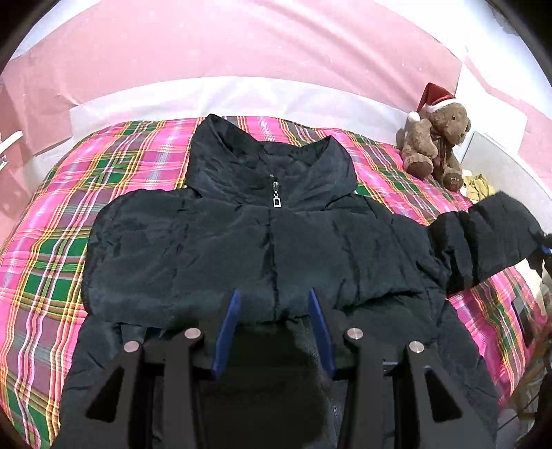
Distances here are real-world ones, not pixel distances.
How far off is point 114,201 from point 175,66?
23.07 inches

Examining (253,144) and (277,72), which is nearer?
(253,144)

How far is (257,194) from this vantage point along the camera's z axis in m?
0.30

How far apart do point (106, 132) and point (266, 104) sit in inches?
22.39

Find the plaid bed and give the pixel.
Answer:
[45,276]

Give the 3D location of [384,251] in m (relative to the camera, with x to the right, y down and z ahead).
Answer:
(0.159, 0.021, 0.271)

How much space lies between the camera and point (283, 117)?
2.236ft

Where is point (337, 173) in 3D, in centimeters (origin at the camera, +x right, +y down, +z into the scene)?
(11.1, -10.7, 33.9)

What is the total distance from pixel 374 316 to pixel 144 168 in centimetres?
49.0

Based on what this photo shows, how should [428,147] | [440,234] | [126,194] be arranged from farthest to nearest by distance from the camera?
1. [428,147]
2. [440,234]
3. [126,194]

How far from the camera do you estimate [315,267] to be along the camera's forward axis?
0.712 feet

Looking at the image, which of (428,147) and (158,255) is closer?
(158,255)

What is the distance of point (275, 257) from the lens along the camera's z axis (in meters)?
0.21

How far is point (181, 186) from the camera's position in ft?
1.19

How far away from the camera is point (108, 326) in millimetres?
137

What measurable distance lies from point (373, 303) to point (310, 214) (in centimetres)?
14.1

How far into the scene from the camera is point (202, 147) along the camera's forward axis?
1.118ft

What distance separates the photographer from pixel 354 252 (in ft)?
0.82
